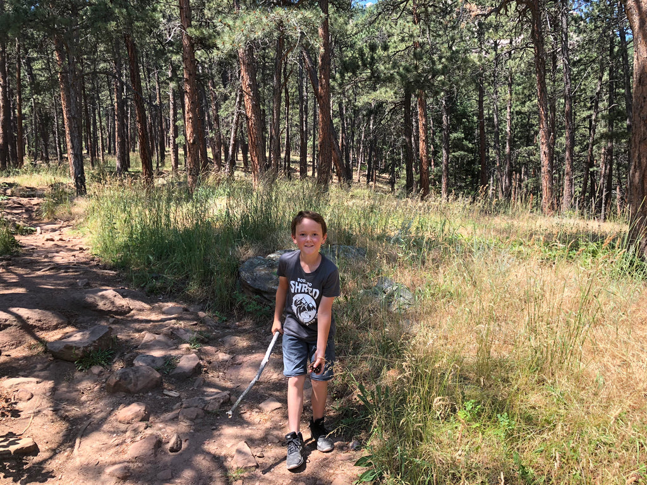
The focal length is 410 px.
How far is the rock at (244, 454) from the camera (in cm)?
260.9
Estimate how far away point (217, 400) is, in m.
3.188
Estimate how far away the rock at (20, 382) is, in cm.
308.4
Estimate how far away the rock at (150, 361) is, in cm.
355.5
